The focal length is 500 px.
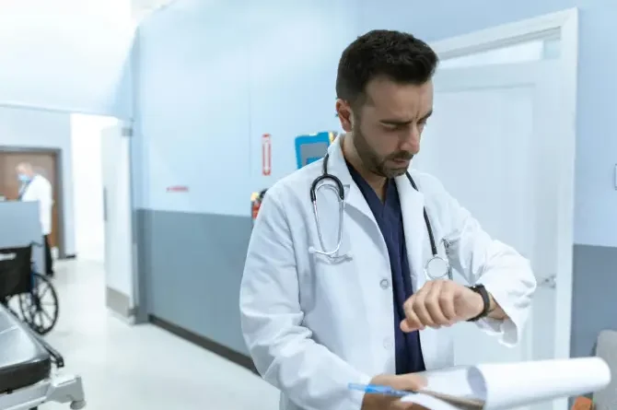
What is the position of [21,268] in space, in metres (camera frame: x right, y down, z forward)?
(-2.08, 0.46, 3.62)

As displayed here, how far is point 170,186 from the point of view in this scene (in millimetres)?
4227

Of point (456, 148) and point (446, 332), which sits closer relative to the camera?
point (446, 332)

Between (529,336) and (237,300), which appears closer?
(529,336)

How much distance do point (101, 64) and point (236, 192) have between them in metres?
1.86

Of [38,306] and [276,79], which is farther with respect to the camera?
[38,306]

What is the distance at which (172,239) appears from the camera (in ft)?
13.8

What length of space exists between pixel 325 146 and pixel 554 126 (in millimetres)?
993

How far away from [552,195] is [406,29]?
3.40ft

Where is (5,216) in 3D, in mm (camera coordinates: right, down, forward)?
(-2558, 93, 4207)

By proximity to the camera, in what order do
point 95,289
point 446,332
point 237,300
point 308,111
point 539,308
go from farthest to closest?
point 95,289
point 237,300
point 308,111
point 539,308
point 446,332

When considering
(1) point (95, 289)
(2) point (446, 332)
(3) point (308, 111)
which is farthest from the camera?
(1) point (95, 289)

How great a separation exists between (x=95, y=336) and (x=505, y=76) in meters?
3.69

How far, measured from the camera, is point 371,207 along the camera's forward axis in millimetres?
1006

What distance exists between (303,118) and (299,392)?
2270 millimetres

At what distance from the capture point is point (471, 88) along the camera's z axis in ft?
7.55

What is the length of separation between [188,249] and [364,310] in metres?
3.28

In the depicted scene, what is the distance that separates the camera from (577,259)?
191 centimetres

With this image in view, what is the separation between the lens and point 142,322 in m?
4.57

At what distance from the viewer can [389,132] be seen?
89 cm

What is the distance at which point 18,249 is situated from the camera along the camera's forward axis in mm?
3623

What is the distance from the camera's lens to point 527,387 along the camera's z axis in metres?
0.72

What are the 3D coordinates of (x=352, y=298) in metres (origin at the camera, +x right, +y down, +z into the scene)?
(0.08, 0.17, 0.92)
